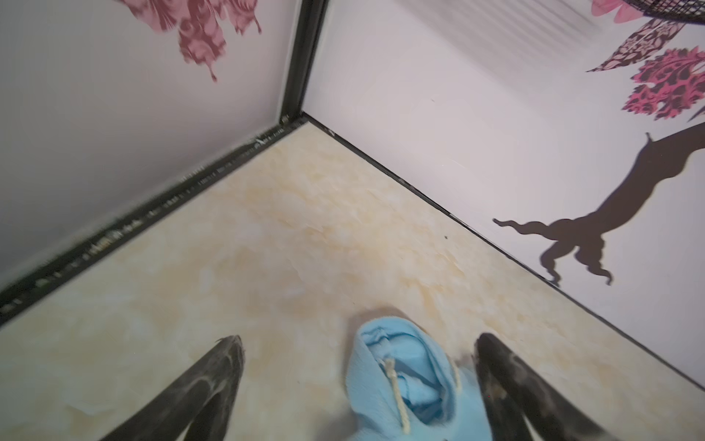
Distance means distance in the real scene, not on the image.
Between point (311, 372) and point (113, 43), the distance is 0.322 metres.
The Euclidean distance from the pale drawstring near (397, 393) to point (582, 397) measures 0.315 metres.
Comparing point (431, 256) with point (311, 372), the object at greater depth is point (431, 256).
In this image, the depth of the pale drawstring near (397, 393) is roughly 0.225 metres.
